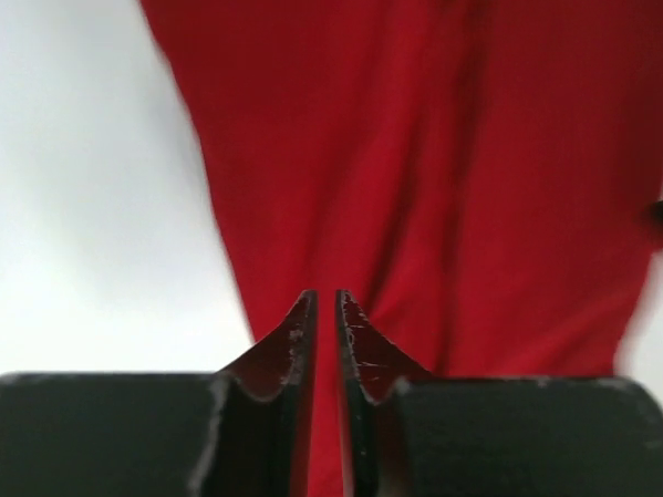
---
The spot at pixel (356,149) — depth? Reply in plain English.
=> I'd estimate 7.6 in.
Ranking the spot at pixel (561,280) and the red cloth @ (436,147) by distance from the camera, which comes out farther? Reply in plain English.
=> The spot at pixel (561,280) sits farther back.
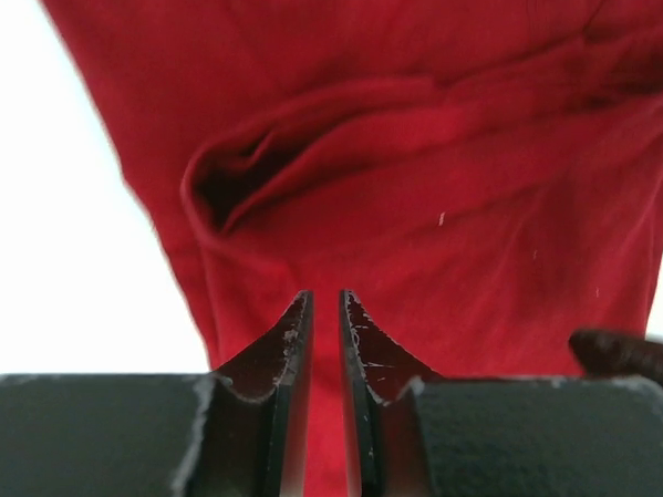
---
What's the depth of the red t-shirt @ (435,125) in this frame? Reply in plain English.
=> About 7.0 in.
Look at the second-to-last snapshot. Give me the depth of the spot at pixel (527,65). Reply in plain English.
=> Estimated at 7.6 in.
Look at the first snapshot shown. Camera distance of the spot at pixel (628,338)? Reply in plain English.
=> Roughly 10.7 in.
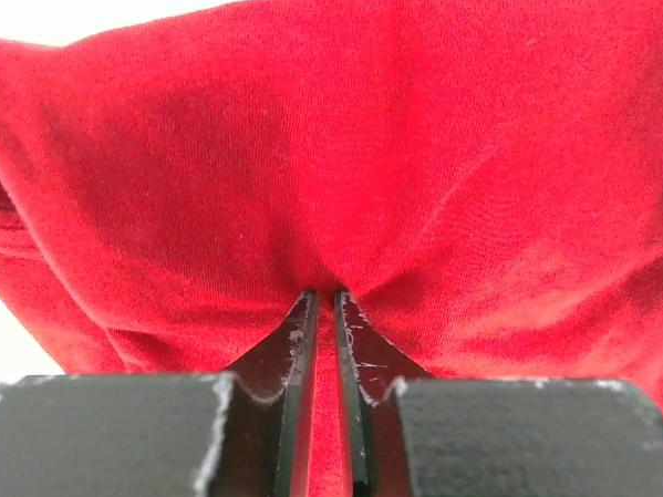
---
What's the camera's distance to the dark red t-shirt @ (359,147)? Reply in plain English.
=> I'd say 4.2 in.
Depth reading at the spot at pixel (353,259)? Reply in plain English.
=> 4.9 in or so.
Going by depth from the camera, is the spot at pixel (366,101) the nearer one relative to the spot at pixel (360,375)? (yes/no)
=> No.
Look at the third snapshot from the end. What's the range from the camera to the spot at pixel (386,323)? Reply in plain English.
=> 8.8 in from the camera.
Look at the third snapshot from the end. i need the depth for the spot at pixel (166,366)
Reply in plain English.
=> The depth is 8.8 in.
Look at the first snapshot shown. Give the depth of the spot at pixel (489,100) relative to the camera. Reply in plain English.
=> Its depth is about 7.7 in.
